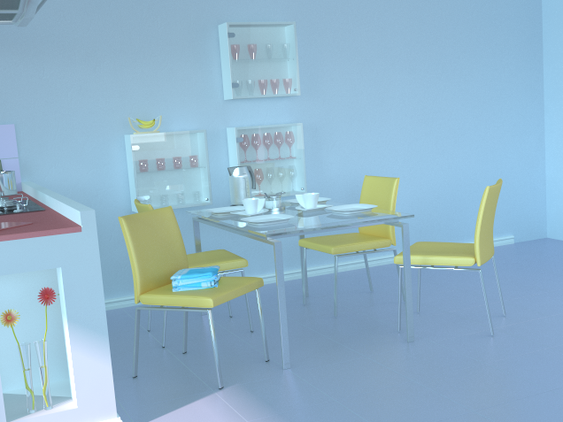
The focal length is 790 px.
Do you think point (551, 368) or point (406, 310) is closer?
point (551, 368)

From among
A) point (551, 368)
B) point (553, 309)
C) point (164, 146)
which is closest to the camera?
point (551, 368)

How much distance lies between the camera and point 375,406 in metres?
2.84

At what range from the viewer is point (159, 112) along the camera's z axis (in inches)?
187

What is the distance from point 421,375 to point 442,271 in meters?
2.03

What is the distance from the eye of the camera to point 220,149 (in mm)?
4916

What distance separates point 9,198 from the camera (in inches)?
158

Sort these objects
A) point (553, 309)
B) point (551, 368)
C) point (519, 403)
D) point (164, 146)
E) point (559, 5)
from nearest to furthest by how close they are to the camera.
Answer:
1. point (519, 403)
2. point (551, 368)
3. point (553, 309)
4. point (164, 146)
5. point (559, 5)

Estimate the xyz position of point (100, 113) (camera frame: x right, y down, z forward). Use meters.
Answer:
(-1.04, -0.56, 4.62)

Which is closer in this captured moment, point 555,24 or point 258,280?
point 258,280

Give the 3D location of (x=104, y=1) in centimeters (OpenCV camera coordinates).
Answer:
(-101, -119, 457)

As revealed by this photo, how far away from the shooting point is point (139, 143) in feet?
15.0

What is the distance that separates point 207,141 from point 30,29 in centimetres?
118

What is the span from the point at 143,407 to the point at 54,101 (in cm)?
215

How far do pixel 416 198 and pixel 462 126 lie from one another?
64cm

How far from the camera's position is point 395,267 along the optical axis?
209 inches

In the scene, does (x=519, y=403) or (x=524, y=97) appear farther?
(x=524, y=97)

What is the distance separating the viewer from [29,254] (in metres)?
2.62

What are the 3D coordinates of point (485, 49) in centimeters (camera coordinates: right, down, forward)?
(148, -117, 564)

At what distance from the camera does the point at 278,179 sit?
4.91m

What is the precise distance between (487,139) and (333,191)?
132 centimetres

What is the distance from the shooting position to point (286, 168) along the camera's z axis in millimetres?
4931

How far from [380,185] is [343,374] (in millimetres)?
1473
